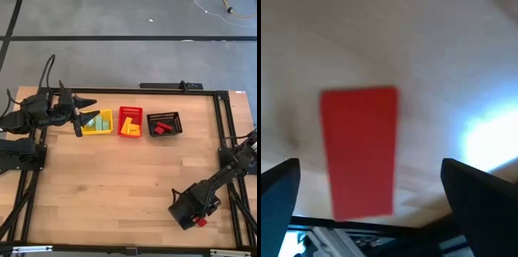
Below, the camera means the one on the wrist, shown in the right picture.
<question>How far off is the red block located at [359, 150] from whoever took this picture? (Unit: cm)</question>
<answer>Looks like 11.5 cm.</answer>
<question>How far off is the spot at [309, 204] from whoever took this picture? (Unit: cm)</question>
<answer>Looks like 14.7 cm.</answer>
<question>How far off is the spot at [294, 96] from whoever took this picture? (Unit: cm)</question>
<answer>Looks like 8.0 cm.</answer>
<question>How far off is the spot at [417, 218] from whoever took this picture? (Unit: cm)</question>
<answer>Looks like 20.6 cm.</answer>
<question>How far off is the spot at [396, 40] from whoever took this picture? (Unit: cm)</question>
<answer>Looks like 7.5 cm.</answer>
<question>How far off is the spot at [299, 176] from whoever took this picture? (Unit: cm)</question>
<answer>Looks like 9.6 cm.</answer>
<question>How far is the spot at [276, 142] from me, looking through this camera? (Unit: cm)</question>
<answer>Estimated at 9.7 cm.</answer>
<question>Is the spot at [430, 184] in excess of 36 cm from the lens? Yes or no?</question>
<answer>no</answer>
